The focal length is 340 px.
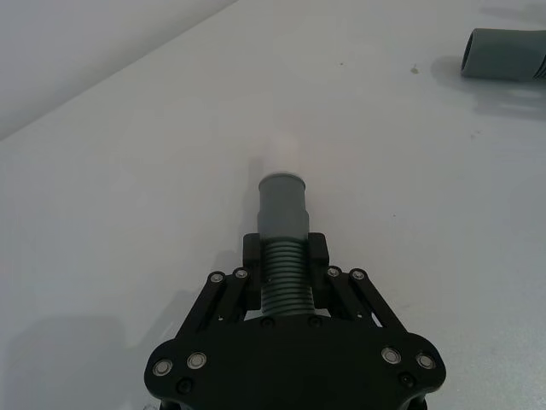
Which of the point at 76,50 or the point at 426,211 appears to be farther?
the point at 76,50

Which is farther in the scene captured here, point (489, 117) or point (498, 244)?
point (489, 117)

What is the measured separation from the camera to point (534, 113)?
212 millimetres

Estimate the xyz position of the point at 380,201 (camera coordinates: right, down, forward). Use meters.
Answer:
(0.057, -0.003, 0.176)

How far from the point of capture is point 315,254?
0.145 m

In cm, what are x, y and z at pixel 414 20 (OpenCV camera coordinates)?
(11.1, -14.6, 26.1)

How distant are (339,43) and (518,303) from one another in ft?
0.649

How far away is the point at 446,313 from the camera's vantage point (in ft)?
0.483

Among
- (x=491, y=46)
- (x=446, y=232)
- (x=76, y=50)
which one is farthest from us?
(x=76, y=50)

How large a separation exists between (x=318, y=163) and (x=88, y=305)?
0.448 ft

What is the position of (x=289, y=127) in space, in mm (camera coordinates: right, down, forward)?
(11, -48, 204)

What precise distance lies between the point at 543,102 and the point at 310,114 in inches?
6.04

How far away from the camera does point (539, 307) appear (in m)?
0.150

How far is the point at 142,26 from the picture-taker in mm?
289

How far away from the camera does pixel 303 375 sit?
8.8 cm

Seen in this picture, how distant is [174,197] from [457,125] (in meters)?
0.174

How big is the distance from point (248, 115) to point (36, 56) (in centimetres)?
16.7

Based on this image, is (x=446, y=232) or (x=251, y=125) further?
(x=251, y=125)

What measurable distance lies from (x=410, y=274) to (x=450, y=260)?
22 mm

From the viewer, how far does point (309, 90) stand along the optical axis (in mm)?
219

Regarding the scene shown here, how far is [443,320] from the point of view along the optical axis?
0.146m

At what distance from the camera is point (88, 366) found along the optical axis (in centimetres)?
14.3

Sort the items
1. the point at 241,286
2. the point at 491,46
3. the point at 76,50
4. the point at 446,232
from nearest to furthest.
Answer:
1. the point at 241,286
2. the point at 446,232
3. the point at 491,46
4. the point at 76,50
